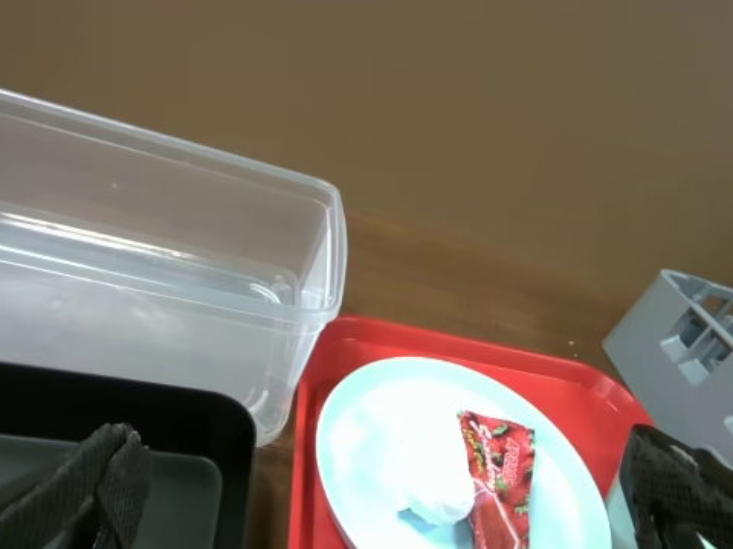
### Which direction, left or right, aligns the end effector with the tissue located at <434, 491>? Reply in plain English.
Horizontally, the tissue located at <434, 491> is offset from the gripper to the right.

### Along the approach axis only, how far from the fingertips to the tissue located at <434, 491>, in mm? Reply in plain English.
The axial distance from the jaws to the tissue located at <434, 491> is 133 millimetres.

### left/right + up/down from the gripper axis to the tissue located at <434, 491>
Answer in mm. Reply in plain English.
To line the gripper up with the tissue located at <434, 491> in its own frame, it should move 28 millimetres to the right and 169 millimetres down.

